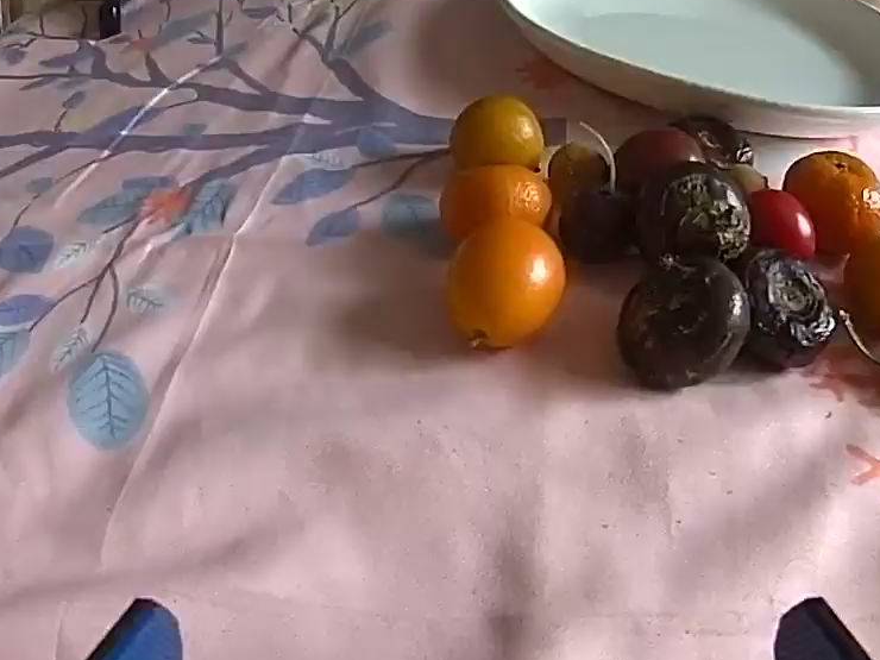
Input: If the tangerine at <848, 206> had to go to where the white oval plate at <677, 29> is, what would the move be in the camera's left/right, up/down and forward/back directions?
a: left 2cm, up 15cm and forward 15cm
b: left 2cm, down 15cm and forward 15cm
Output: a
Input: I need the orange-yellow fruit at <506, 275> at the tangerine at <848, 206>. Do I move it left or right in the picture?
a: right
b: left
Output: a
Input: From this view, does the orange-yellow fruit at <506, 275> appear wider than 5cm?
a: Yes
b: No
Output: b
